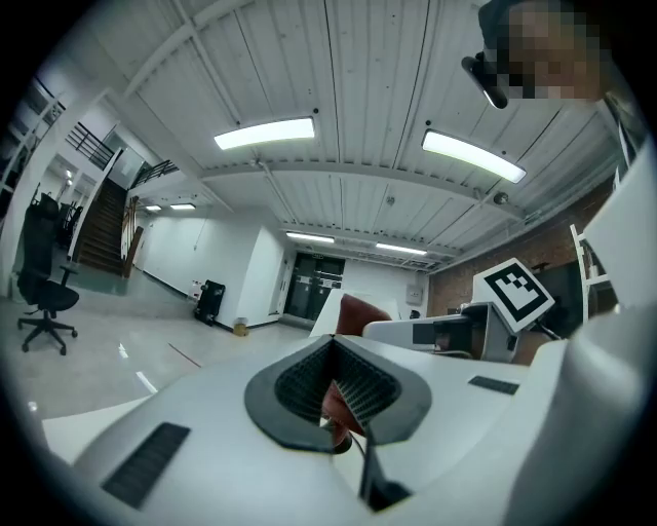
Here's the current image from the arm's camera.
<question>How far away does the cloth at (361, 310) sit from the point where this was shot, in meters? Just the number.</question>
<answer>0.17</answer>
<question>checking depth order, the spot at pixel (283, 236) or the spot at pixel (308, 259) nearer the camera?</question>
<answer>spot at pixel (283, 236)</answer>
<question>Could you tell me how far apart the cloth at (361, 310) and the spot at pixel (283, 236) really are, in meters? Just the number.</question>
<answer>4.39</answer>
<question>How far is the spot at pixel (206, 180) from the spot at pixel (433, 197), in meters? Just the number.</question>
<answer>3.98</answer>
<question>From where this photo was taken, how far away is the spot at pixel (287, 217), in meters? Just the number.</question>
<answer>3.66</answer>
<question>I'd like the distance from the camera to the spot at pixel (413, 280). I need it in meters. Just the number.</question>
<answer>4.93</answer>
<question>How far is the spot at pixel (433, 197) beyond the spot at pixel (374, 149) as seen from the camera, in meters? Just the number.</question>
<answer>0.50</answer>
